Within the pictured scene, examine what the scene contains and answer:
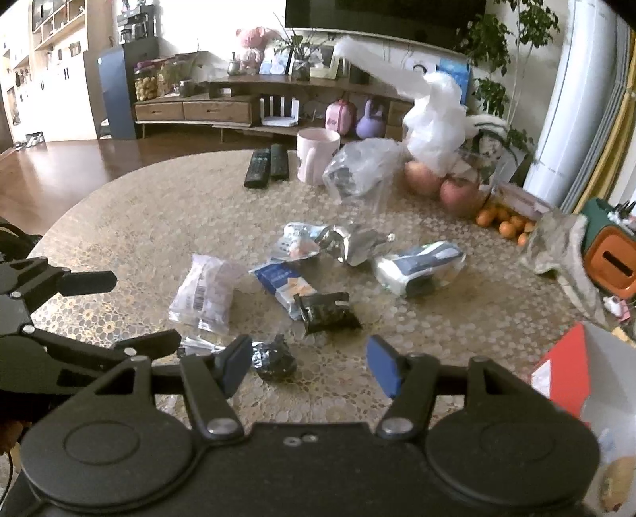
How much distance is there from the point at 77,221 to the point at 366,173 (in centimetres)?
58.3

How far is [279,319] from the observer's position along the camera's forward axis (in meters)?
0.34

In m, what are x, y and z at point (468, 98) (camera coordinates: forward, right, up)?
(1.404, 0.964, 1.074)

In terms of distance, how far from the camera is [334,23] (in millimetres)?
1336

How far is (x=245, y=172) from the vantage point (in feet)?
1.95

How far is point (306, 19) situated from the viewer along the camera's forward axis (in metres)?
1.36

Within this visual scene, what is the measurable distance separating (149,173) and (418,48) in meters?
1.71

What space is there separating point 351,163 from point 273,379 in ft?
1.23

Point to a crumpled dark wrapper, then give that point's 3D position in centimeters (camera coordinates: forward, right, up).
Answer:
[274,358], at (27.9, -3.6, -8.4)

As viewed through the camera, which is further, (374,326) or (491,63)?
(491,63)

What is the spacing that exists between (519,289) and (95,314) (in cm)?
63.3

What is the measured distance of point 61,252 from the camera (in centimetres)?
39.9

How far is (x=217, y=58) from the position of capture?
5.670 feet

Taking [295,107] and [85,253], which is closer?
[85,253]

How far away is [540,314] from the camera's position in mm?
357

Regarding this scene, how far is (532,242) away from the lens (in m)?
0.44

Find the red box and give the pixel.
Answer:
[565,370]

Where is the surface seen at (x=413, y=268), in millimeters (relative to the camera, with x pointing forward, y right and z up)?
(327, 117, 4)
